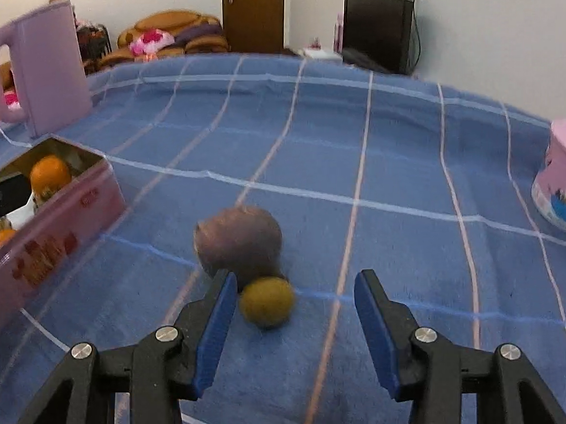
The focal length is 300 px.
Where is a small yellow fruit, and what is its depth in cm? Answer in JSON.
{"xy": [266, 300], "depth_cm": 14.2}
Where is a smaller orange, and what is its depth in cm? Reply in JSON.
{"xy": [50, 174], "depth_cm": 21.5}
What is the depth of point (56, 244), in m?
0.164
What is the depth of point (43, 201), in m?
0.192
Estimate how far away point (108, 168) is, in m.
0.200
